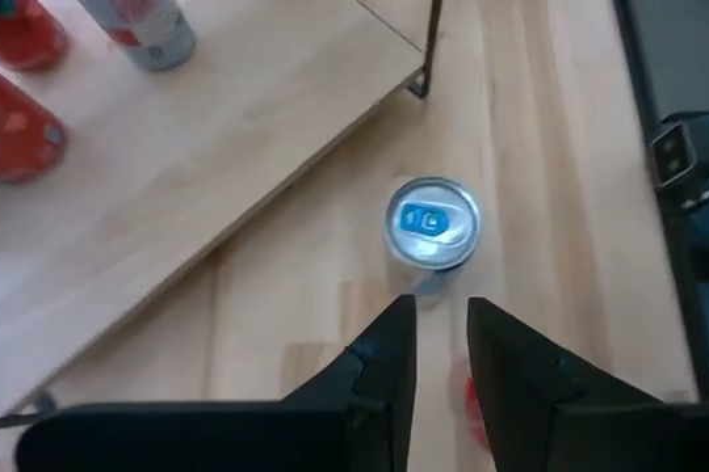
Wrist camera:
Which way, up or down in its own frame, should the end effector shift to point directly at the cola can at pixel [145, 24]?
up
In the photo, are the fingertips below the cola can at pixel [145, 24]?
yes
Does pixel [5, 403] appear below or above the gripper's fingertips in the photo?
below
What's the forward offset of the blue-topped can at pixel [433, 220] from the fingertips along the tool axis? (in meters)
0.115 m
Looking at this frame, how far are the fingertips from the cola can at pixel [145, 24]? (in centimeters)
33.1 cm
